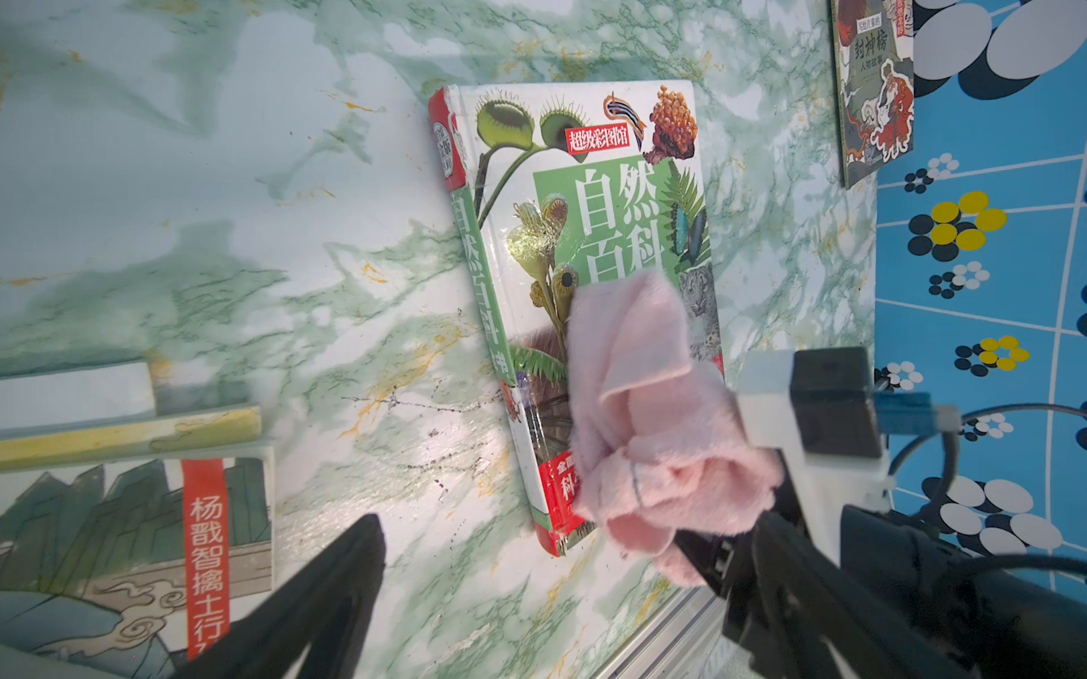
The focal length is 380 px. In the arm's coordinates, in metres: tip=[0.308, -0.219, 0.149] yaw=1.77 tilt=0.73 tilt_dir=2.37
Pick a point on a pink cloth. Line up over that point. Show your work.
Pink cloth: pixel (640, 412)
Going straight down, the gripper lands at: (415, 404)
Offset right in the image: about 0.088 m
Offset up in the image: about 0.000 m
Image right, in the arm's axes = (cos(yaw), sin(yaw)) = (cos(1.77), sin(1.77)) = (-0.198, 0.980)
Image up, in the arm's axes = (-sin(yaw), cos(yaw)) = (-0.980, -0.198)
Move = offset right * image right + offset up * image up = 0.088 * (-0.198, 0.980) + 0.000 * (-0.980, -0.198) = (-0.017, 0.086) m
Target = tip + move = (0.308, -0.219) + (-0.017, 0.086) = (0.291, -0.133) m
Distance to move = sqrt((-0.017)^2 + 0.086^2) = 0.088 m
Lined up already (within 0.02 m)? 0.088 >= 0.02, so no
